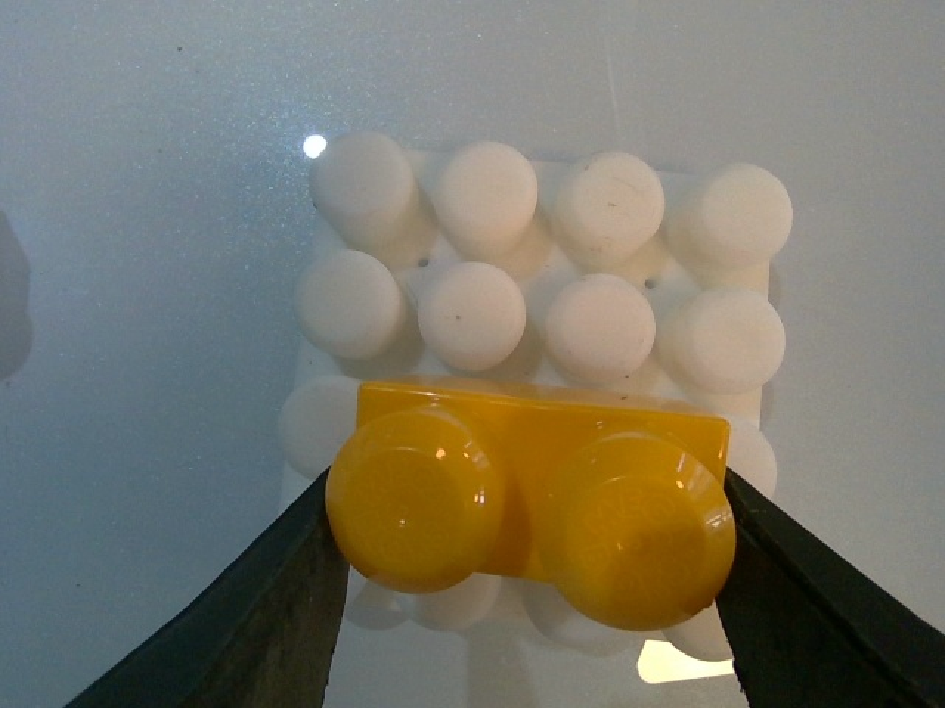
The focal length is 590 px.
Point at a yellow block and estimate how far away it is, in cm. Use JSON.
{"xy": [588, 493], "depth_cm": 7.7}
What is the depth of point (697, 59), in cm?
16.8
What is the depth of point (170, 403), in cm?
16.7
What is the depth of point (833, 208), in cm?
16.1
